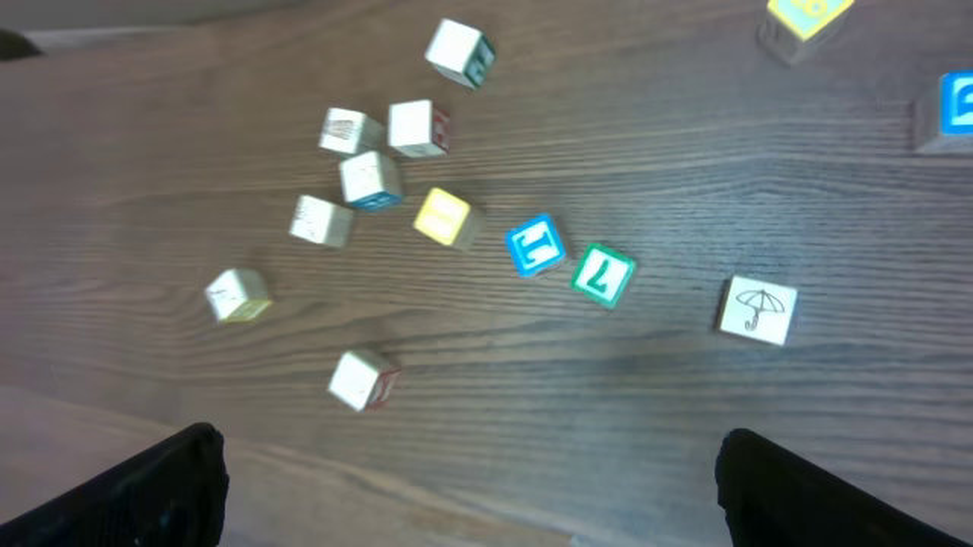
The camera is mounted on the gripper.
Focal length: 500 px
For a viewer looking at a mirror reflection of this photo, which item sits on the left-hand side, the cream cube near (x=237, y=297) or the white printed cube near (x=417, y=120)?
the white printed cube

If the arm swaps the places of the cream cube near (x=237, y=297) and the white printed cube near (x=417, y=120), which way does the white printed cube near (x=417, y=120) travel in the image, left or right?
left

